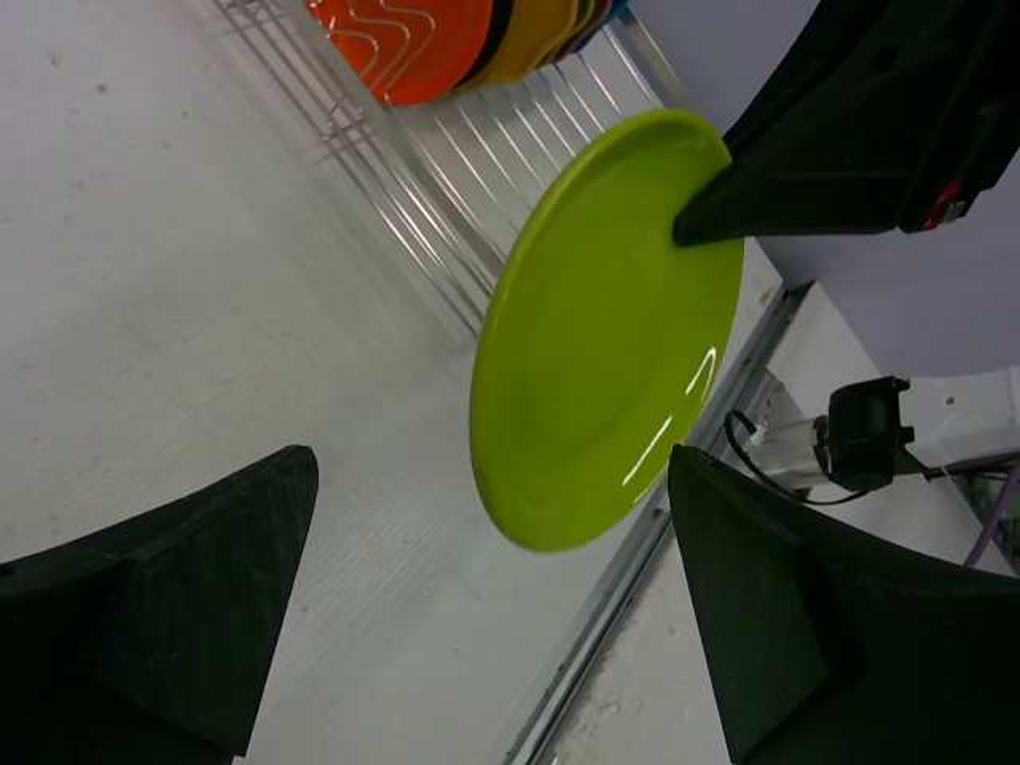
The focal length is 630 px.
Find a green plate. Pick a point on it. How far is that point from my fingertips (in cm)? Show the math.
Where the fingertips would meet: pixel (489, 459), depth ~ 14.9 cm
Green plate: pixel (614, 319), depth ~ 22.7 cm
Ahead = object depth - fingertip depth = 22.7 - 14.9 = 7.8 cm
Right of the fingertips ~ 4.2 cm
Down from the fingertips ~ -4.2 cm
Distance = sqrt(ahead**2 + right**2 + down**2) = sqrt(7.8**2 + 4.2**2 + (-4.2)**2) = 9.8 cm
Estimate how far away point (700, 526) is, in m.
0.124
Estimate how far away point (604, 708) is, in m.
0.468
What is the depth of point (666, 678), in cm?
50.7
